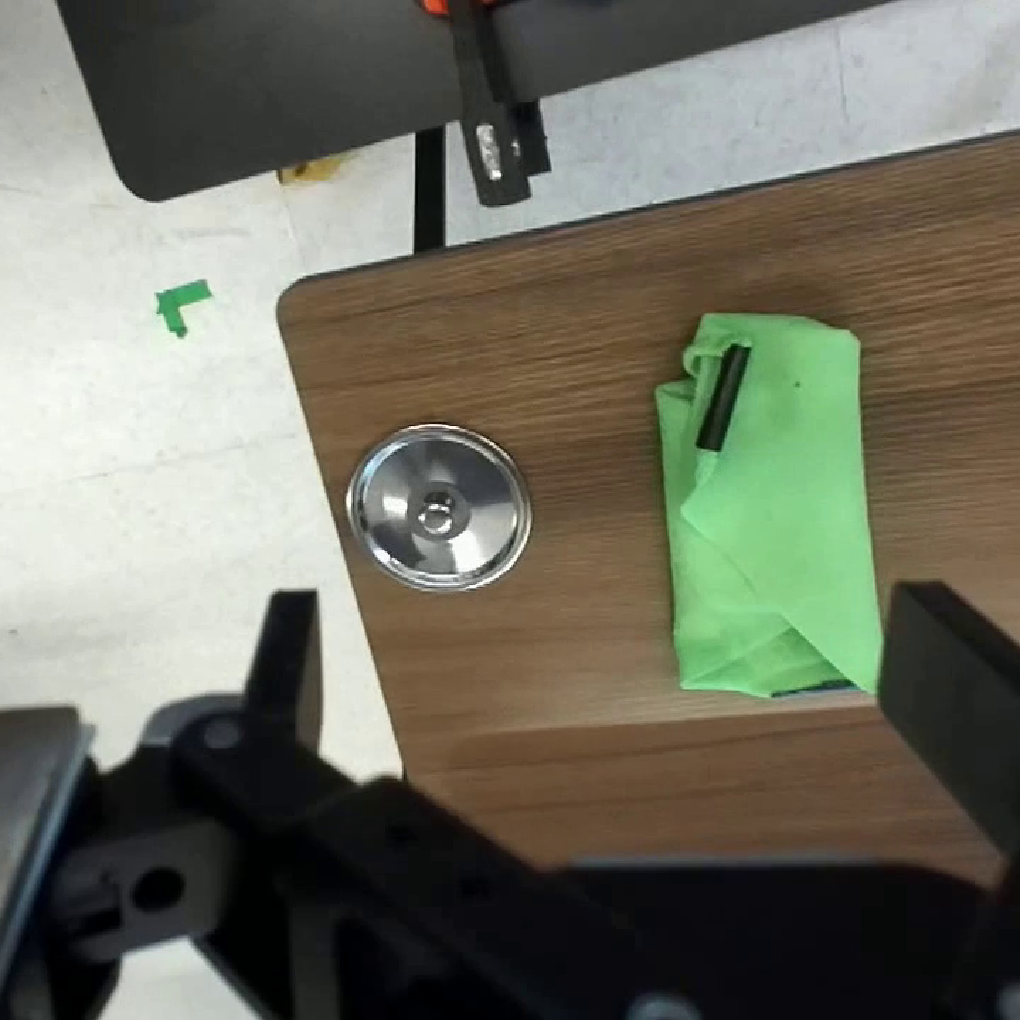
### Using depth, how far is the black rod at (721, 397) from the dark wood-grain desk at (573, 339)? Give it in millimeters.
79 millimeters

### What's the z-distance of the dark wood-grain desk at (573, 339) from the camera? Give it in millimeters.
522 millimeters

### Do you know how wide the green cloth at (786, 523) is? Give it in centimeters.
9.7 centimeters

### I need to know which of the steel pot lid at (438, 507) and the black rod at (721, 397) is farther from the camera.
the steel pot lid

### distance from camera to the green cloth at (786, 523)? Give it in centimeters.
52.1 centimeters

